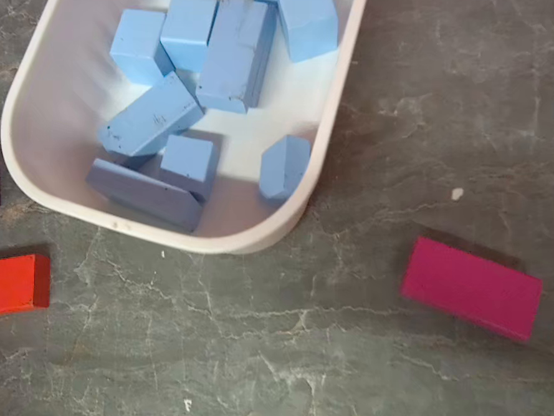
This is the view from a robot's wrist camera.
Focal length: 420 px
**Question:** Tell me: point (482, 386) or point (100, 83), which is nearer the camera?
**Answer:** point (482, 386)

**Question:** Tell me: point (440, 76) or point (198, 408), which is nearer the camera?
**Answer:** point (198, 408)

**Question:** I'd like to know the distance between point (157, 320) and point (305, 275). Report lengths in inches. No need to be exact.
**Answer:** about 3 in

